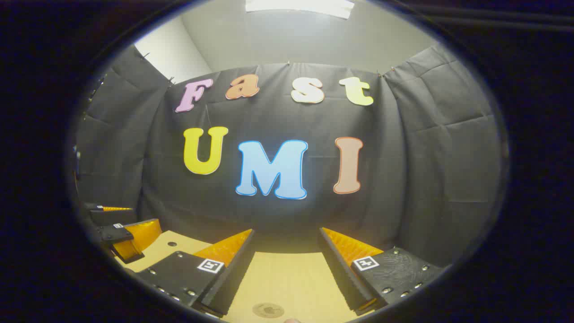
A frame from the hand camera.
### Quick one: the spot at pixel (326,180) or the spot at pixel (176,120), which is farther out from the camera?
The spot at pixel (176,120) lies farther out.

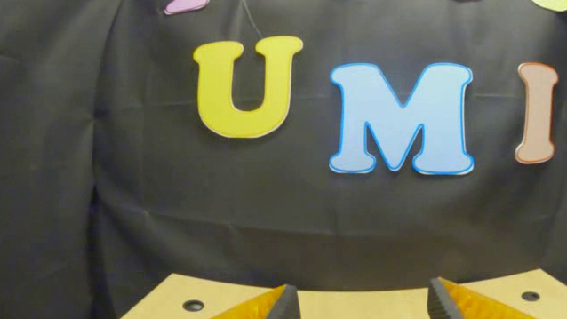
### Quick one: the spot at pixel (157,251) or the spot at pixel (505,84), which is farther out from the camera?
The spot at pixel (157,251) lies farther out.

